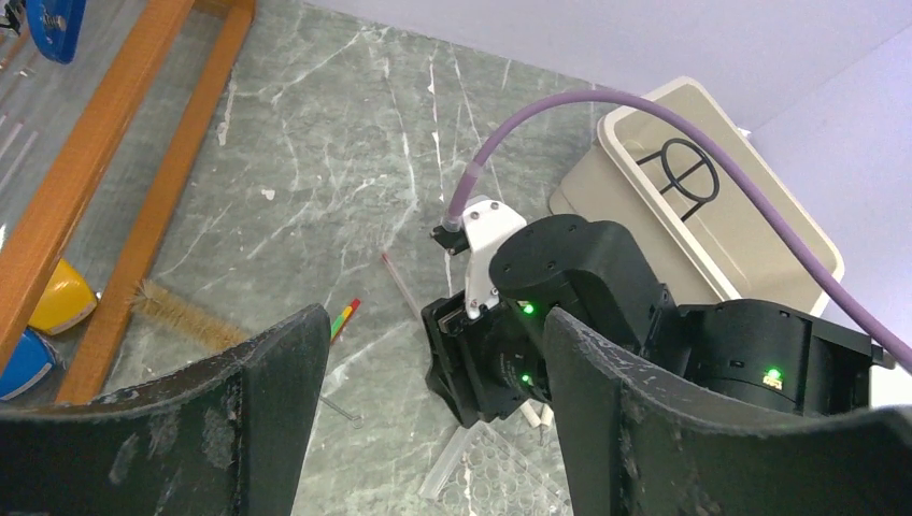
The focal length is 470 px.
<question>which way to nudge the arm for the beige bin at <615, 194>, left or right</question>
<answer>right</answer>
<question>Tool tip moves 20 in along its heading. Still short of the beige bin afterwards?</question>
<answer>No</answer>
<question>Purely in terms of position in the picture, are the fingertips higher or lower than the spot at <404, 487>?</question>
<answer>Higher</answer>
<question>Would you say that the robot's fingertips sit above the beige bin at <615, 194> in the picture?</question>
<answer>No</answer>
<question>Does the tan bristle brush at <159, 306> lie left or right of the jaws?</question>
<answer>left</answer>
